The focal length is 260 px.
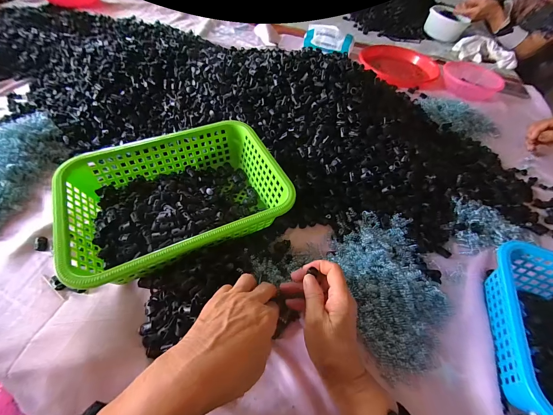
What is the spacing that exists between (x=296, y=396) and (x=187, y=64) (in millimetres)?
607

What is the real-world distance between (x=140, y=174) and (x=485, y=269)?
58.7cm

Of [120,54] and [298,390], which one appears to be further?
[120,54]

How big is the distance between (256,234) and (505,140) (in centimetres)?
70.7

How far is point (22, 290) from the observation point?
33.9cm

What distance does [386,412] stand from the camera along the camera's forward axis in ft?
0.799

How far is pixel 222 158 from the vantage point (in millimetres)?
486

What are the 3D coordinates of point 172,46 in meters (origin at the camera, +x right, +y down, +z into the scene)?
(-0.234, -0.360, 0.574)

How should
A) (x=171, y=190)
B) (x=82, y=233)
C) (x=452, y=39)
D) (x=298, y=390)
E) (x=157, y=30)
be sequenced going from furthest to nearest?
(x=452, y=39), (x=157, y=30), (x=171, y=190), (x=82, y=233), (x=298, y=390)

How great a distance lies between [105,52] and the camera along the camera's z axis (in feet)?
1.841

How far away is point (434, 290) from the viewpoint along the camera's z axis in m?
0.366

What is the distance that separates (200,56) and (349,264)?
20.81 inches

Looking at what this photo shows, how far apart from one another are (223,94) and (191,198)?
22.5 centimetres

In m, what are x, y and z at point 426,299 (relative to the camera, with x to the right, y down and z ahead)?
(0.211, 0.130, 0.361)

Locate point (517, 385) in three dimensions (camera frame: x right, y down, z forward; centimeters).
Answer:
(27.3, 20.2, 29.1)

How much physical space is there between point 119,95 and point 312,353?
23.21 inches

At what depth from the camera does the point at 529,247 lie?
1.147 ft

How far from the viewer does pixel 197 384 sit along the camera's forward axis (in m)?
0.193

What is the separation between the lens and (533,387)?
0.832 ft

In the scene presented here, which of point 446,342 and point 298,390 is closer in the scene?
point 298,390

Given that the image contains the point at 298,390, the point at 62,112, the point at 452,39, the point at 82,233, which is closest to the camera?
the point at 298,390

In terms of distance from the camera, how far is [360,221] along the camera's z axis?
42.5 centimetres

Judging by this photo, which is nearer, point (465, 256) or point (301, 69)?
point (465, 256)
